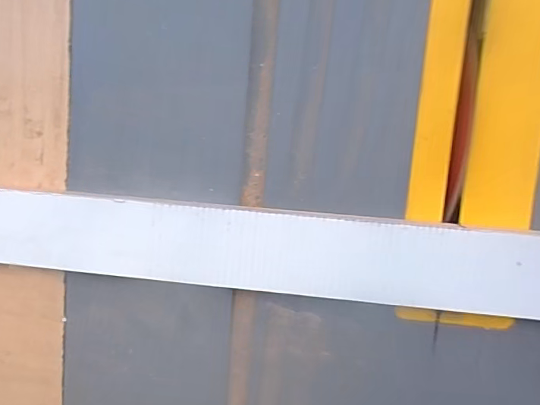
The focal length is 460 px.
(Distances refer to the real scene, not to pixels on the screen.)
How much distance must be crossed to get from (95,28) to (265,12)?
5.65 inches

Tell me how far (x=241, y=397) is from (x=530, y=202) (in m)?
0.29

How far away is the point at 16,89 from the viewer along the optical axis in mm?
367

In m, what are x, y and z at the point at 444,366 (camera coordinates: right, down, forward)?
(0.142, 0.138, 0.415)

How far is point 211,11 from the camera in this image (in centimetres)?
36.6

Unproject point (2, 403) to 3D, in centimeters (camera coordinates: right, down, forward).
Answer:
(-26.1, 19.6, 41.3)

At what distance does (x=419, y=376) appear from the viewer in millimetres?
415

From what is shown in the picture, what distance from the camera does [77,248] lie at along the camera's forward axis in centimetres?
37.0

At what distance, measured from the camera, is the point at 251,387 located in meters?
0.42

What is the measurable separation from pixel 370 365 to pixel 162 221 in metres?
0.21

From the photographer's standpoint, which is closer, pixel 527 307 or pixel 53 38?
pixel 53 38

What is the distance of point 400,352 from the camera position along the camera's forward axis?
1.340ft

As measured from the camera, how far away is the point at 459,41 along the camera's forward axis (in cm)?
38.4

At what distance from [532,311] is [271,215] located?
218mm

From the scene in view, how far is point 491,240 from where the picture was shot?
383 millimetres

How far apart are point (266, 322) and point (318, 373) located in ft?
0.20

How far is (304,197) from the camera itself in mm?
393

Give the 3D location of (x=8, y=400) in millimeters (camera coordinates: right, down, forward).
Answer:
(-254, 193, 413)

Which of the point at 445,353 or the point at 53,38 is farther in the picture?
the point at 445,353

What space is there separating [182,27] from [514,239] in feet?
1.01
